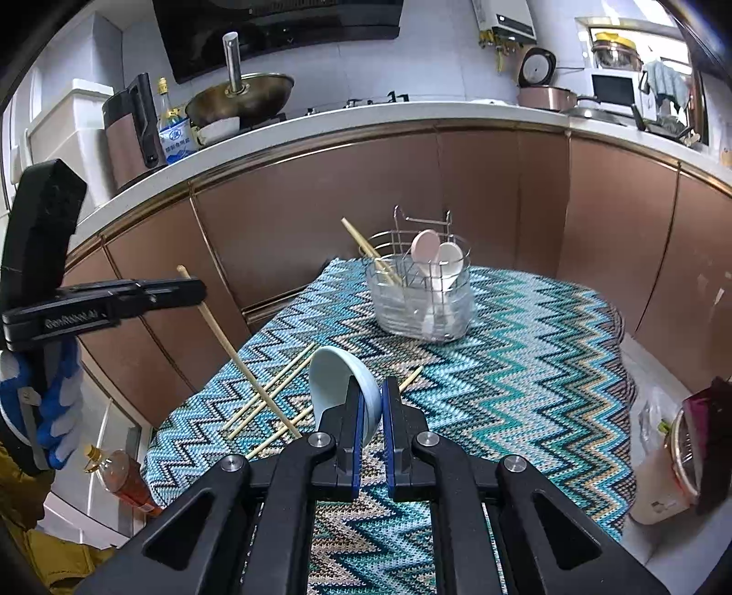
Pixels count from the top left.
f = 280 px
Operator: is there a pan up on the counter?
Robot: yes, a metal one
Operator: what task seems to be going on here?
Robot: picking up and sorting tableware with grippers
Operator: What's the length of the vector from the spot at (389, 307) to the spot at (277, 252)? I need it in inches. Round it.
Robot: ~13 inches.
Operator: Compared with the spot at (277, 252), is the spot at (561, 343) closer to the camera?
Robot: Yes.
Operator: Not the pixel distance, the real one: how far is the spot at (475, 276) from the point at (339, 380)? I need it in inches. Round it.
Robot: ~17 inches.
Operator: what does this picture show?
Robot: a wide-angle view of a kitchen where a black gripper holds a pale bowl or dish over a zigzag-patterned cloth, with chopsticks and a utensil holder on it and another gripper held by a gloved hand at the left.
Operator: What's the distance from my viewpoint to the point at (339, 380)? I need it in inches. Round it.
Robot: ~5 inches.
